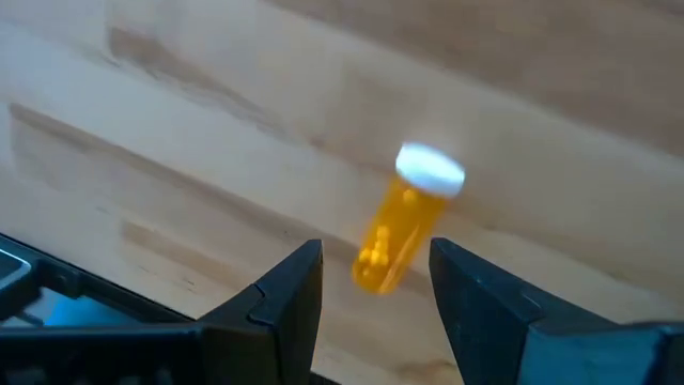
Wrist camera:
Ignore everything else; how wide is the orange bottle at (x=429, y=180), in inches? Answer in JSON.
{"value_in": 1.0}
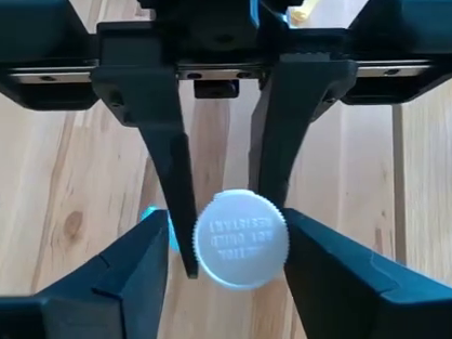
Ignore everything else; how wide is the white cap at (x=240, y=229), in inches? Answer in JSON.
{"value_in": 1.0}
